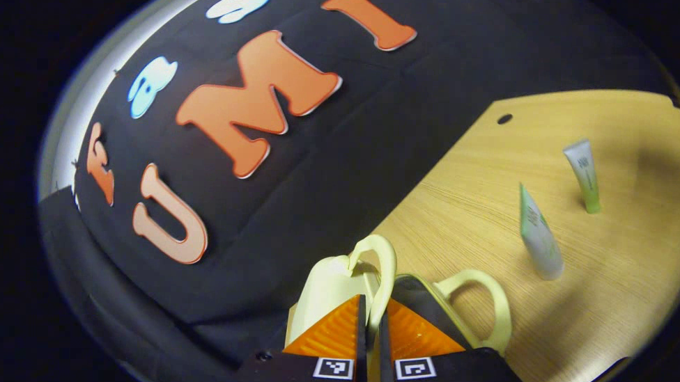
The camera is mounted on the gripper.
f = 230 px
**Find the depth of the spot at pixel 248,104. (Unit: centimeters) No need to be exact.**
approx. 53 centimeters

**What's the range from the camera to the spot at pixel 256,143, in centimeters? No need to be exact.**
approx. 56 centimeters

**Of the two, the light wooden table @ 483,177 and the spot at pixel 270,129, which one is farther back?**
the spot at pixel 270,129

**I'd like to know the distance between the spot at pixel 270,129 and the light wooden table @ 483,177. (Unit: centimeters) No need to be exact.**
approx. 54 centimeters

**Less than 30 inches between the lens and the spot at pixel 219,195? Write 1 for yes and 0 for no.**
1

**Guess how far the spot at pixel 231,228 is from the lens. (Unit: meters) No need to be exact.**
approx. 0.61 meters

